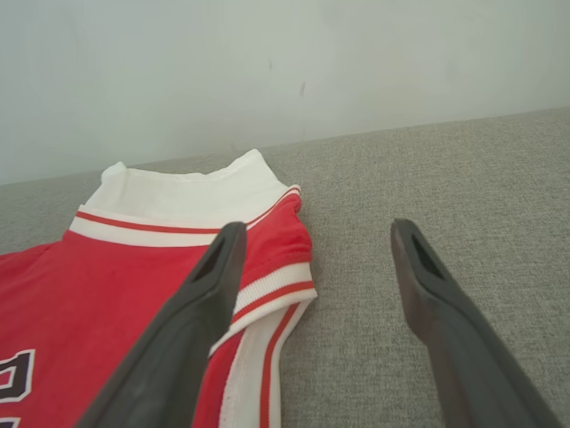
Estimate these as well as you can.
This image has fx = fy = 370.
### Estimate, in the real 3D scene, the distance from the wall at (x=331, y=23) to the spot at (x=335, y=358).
Roughly 34.6 centimeters.

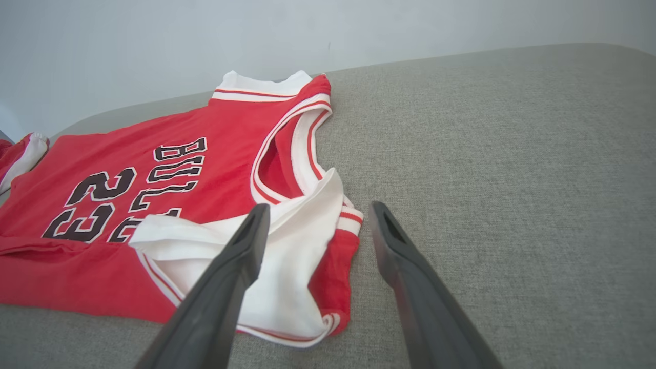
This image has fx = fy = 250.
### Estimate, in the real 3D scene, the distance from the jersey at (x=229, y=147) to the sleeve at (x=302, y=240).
Roughly 14.2 centimeters.

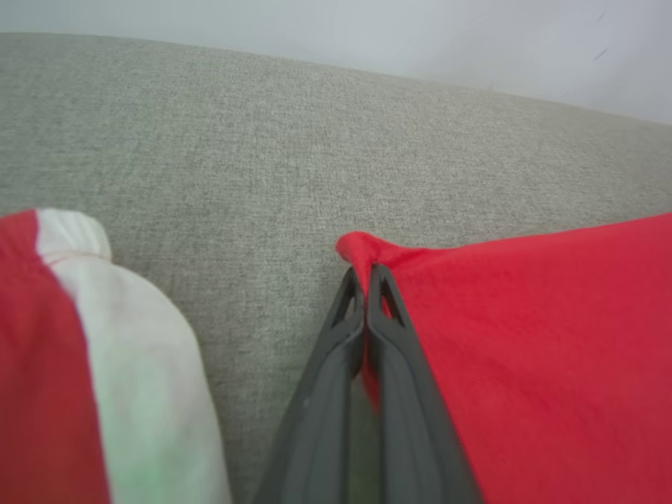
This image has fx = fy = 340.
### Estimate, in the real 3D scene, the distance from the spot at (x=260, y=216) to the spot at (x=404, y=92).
Roughly 12.9 centimeters.

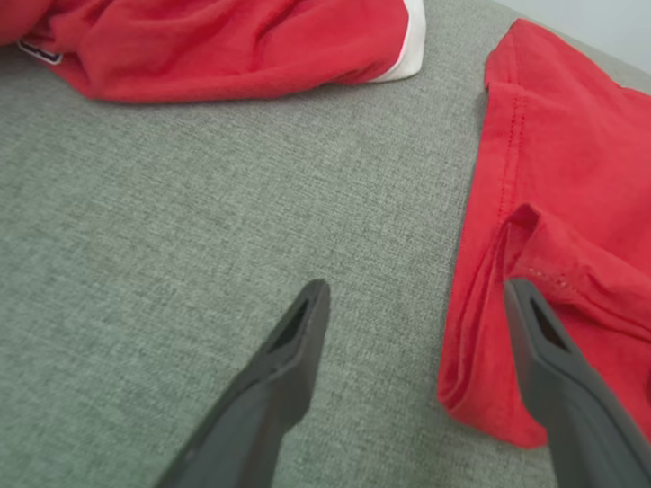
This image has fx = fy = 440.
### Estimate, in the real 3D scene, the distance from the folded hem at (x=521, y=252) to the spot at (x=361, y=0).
Roughly 14.0 centimeters.

